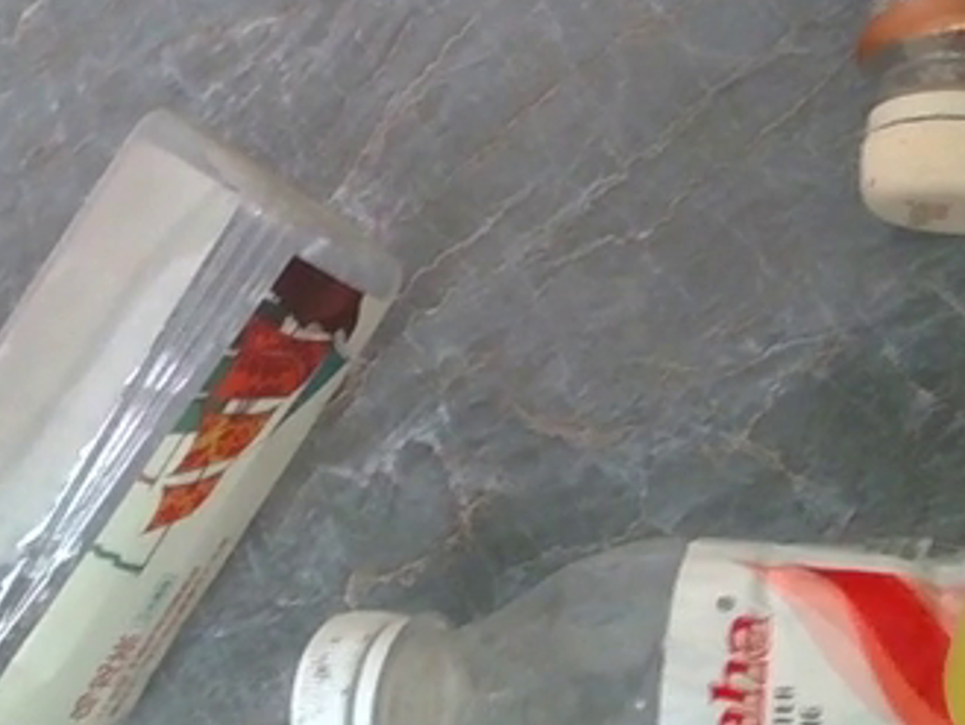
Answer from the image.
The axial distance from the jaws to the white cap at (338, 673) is 7 cm.
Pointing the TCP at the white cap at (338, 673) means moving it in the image down.
